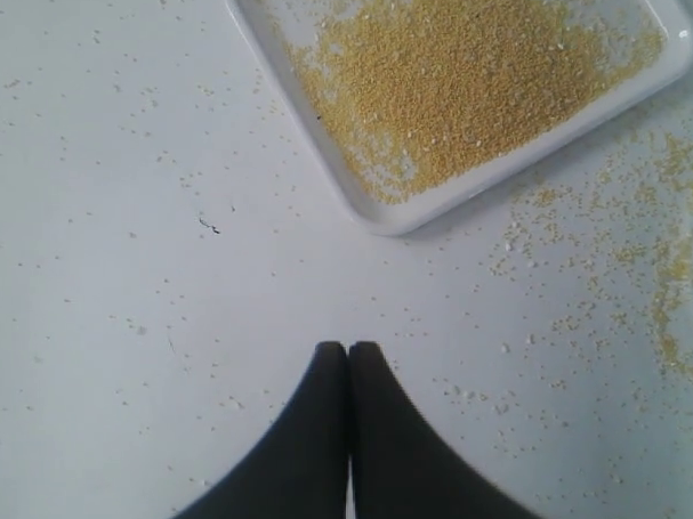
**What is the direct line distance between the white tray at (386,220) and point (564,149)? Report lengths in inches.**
My estimate is 4.9 in.

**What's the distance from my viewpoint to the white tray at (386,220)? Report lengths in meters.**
It's about 0.333 m away.

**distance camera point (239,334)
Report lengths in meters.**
Roughly 0.320 m.

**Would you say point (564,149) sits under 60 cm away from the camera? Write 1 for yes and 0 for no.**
1

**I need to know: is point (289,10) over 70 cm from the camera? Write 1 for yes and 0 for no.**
0

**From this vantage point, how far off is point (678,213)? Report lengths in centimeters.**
Point (678,213) sits about 35.9 cm away.

